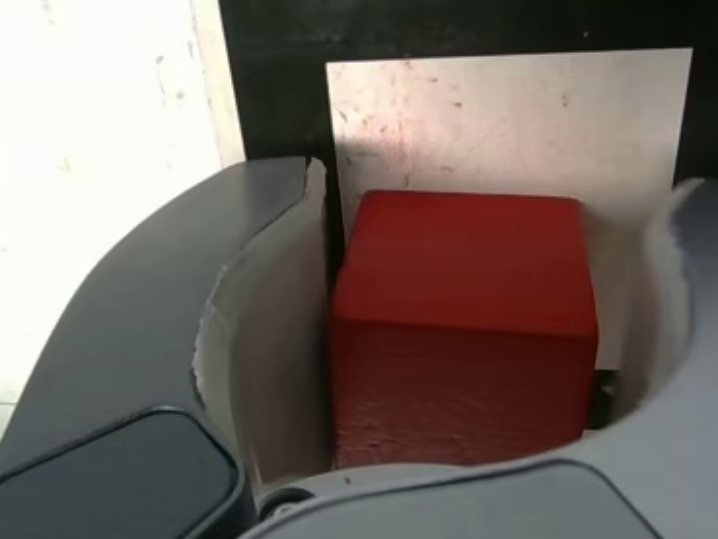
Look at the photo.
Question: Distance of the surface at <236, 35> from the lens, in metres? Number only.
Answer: 0.135

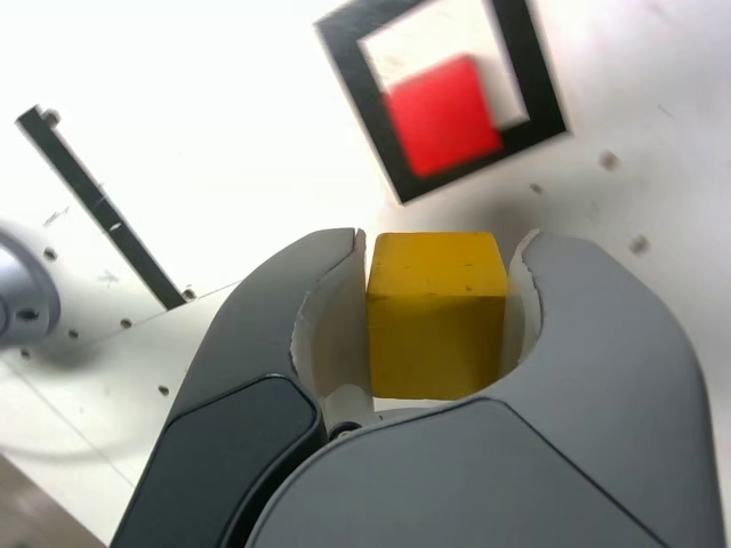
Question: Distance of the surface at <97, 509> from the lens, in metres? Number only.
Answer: 0.464

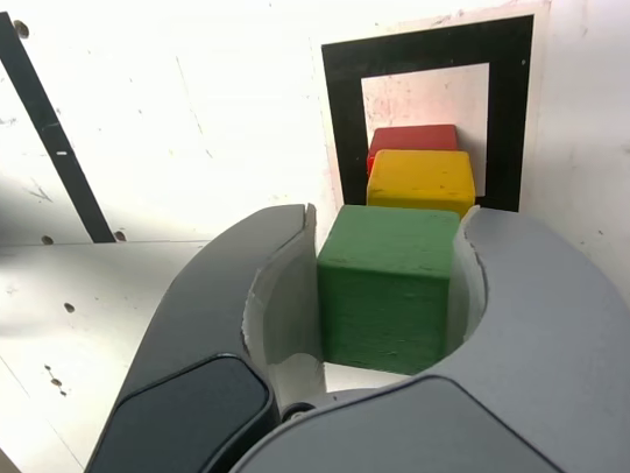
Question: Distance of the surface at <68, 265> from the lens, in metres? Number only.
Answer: 0.349

